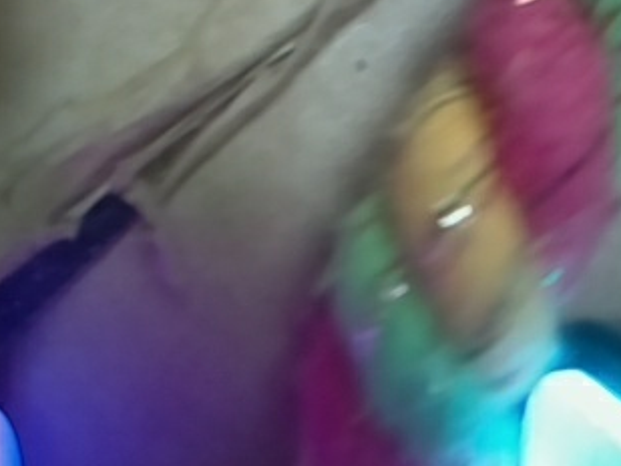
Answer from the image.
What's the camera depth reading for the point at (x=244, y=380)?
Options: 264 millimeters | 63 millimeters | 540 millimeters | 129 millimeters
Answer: 63 millimeters
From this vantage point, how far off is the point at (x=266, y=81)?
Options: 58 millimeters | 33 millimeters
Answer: 58 millimeters
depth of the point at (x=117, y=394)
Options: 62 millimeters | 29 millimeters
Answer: 62 millimeters
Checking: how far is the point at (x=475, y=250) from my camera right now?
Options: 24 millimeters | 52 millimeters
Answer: 52 millimeters
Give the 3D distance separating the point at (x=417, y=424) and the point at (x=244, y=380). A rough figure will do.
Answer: 16 millimeters.
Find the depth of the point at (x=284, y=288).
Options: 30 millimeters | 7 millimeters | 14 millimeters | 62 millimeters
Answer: 62 millimeters
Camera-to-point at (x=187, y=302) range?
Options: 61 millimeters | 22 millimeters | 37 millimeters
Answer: 61 millimeters
